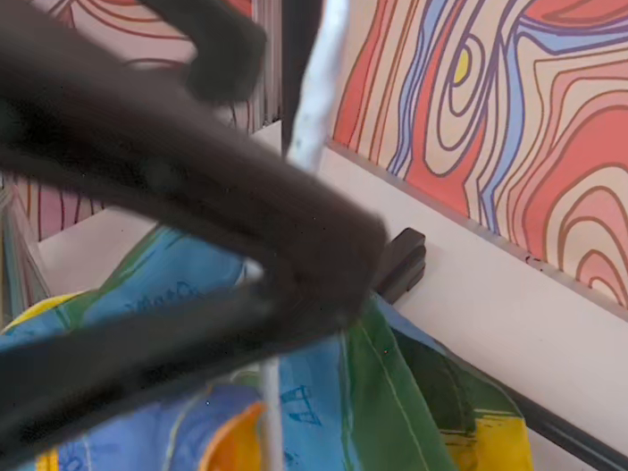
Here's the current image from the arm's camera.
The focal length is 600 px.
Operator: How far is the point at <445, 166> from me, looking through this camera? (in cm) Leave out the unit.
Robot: 73.1
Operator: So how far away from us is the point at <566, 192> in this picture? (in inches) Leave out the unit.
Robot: 25.2
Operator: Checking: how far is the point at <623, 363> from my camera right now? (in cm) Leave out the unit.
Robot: 55.3
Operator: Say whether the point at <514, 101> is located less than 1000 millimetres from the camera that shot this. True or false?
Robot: True.
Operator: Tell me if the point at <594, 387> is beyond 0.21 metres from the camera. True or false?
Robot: True.
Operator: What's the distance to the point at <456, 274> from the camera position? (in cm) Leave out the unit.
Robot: 63.4
